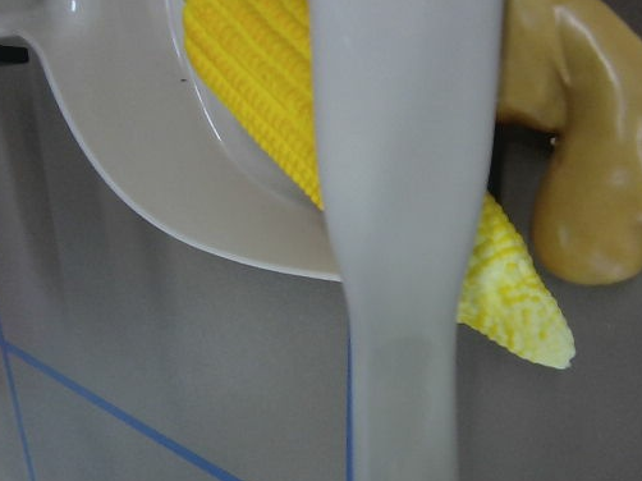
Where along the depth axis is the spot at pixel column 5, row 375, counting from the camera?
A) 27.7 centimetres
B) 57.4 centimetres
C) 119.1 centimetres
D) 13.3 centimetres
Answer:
B
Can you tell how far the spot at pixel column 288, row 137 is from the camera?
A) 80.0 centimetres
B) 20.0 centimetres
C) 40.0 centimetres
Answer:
B
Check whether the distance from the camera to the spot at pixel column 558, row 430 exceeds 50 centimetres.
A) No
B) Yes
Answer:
A
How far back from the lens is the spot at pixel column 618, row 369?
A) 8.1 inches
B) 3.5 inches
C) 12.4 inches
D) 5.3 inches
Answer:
A
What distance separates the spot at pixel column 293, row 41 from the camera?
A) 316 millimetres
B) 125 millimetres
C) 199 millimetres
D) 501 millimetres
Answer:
C
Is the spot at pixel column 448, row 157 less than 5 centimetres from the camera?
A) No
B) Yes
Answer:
A
